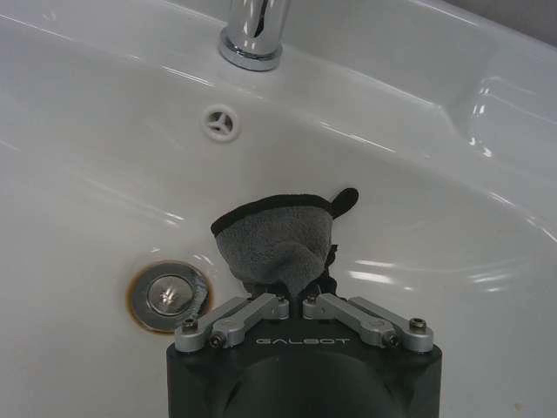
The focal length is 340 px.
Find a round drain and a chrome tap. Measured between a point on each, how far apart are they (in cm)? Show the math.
Round drain: at (168, 294), depth ≈ 25.5 cm
Chrome tap: at (255, 31), depth ≈ 23.9 cm
Difference across the image ≈ 20.1 cm
Depth difference = 25.5 - 23.9 = 1.6 cm
Straight-line distance = √(difference across the image² + depth difference²) = √(20.1² + 1.6²) = 20.2 cm
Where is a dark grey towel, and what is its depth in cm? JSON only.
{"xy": [276, 242], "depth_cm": 19.2}
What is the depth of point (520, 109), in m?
0.279
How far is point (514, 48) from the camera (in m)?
0.266
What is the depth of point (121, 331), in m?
0.234
